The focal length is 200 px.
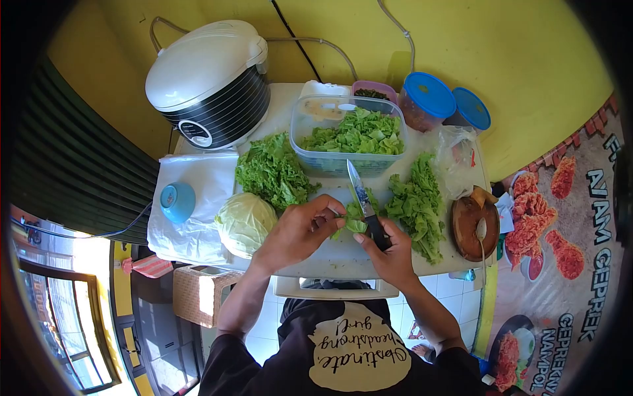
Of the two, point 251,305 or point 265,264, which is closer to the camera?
point 265,264

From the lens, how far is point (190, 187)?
41.5 cm

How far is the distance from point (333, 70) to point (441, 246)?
1.927 ft

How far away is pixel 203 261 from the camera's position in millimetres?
370

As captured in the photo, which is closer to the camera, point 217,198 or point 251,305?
point 251,305

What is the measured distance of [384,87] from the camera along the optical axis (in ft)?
1.492

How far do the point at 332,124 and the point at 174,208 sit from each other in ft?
1.391

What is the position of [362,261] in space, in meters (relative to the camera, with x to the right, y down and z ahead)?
(0.086, 0.135, 0.396)

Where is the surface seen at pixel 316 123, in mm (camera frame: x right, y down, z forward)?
(-10, -164, 442)

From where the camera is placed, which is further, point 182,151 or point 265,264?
point 182,151

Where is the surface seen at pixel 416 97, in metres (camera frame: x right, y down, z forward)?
(0.231, -0.235, 0.407)

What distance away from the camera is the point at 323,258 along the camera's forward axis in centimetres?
39.5

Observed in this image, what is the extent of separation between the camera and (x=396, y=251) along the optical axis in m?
0.295

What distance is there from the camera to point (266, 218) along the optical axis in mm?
341

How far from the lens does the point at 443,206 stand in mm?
408

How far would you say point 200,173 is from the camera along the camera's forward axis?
0.420 meters

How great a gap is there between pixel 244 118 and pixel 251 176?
0.435ft

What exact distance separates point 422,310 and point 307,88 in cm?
56.8

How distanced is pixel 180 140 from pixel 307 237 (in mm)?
466

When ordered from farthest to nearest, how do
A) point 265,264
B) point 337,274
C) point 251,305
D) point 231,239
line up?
point 337,274 → point 231,239 → point 251,305 → point 265,264

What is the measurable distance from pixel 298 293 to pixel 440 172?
0.397 metres

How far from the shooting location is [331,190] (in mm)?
427

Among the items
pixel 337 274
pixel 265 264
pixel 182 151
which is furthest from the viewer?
pixel 182 151
